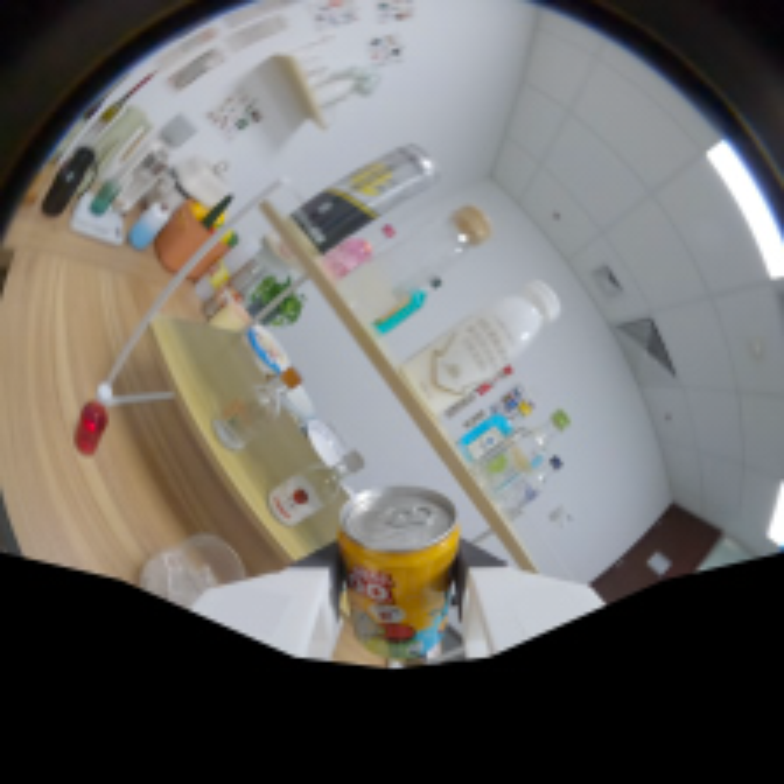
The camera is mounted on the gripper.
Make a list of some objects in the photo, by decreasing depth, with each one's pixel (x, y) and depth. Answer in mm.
green potted plant: [288, 309]; 1395 mm
orange pen holder: [183, 236]; 533 mm
clear glass bottle: [313, 488]; 245 mm
clear glass bottle: [239, 418]; 242 mm
glass bottle with cork: [397, 281]; 235 mm
clear glass bottle: [418, 267]; 233 mm
clear glass bottle: [523, 453]; 228 mm
black and silver can: [355, 201]; 227 mm
white plastic bottle: [477, 348]; 225 mm
wooden shelf: [306, 253]; 216 mm
clear plastic cup: [183, 572]; 151 mm

